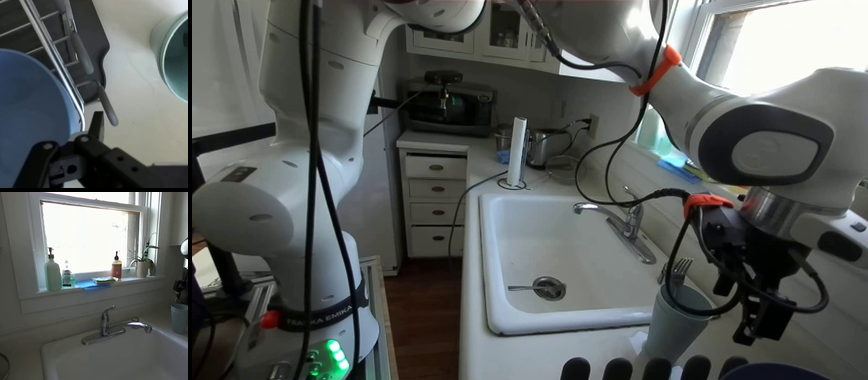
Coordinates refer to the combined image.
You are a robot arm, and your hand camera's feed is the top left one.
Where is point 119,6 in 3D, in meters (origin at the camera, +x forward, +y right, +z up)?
(0.279, 0.035, 0.120)

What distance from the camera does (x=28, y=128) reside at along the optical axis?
0.26 metres

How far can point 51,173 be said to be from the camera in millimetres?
101

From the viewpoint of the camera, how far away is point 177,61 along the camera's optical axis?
27.5cm

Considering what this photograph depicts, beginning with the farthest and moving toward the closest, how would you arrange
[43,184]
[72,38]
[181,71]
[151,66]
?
[151,66] > [181,71] > [72,38] > [43,184]

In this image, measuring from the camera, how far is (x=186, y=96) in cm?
18.4

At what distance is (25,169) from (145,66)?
0.830 ft

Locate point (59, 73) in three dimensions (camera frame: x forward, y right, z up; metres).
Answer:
(0.200, -0.032, 0.019)

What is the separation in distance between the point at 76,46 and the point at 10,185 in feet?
0.58

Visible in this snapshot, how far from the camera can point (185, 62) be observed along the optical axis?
0.26 metres

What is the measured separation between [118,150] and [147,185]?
0.03 m

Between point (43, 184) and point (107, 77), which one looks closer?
point (43, 184)

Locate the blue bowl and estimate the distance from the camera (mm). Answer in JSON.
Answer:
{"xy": [2, 110], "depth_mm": 264}

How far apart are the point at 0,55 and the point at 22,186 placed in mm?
157

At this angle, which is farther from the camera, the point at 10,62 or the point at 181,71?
the point at 181,71

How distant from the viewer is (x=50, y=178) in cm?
10.0

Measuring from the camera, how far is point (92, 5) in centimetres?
27.2

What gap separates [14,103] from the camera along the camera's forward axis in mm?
261

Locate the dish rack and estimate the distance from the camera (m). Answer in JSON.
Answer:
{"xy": [45, 45], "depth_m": 0.191}
